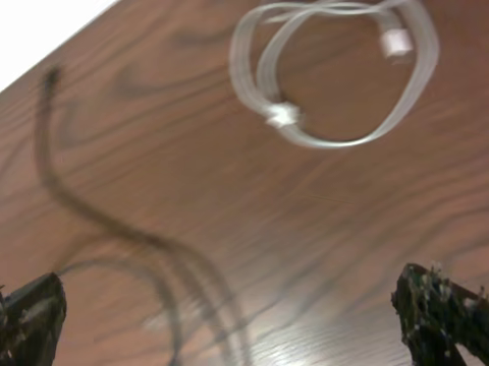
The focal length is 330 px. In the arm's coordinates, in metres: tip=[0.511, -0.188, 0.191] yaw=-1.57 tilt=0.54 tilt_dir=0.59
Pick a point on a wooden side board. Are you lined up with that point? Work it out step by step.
Wooden side board: at (309, 222)
Going straight down, the gripper lands at: (295, 226)
Gap right in the picture ≈ 0.011 m
Gap up in the picture ≈ 0.004 m
Picture right, in the arm's axes = (cos(yaw), sin(yaw)) = (cos(-1.57), sin(-1.57)) = (0.001, -1.000)
Picture up, in the arm's axes = (-sin(yaw), cos(yaw)) = (1.000, 0.001)
Move = gap right × picture right + gap up × picture up = 0.011 × (0.001, -1.000) + 0.004 × (1.000, 0.001) = (0.004, -0.011) m
New position = tip + move = (0.511, -0.188) + (0.004, -0.011) = (0.515, -0.199) m
Distance to move = √(0.004² + (-0.011)²) = 0.012 m
Lined up (within 0.02 m)? 0.012 < 0.02, so yes
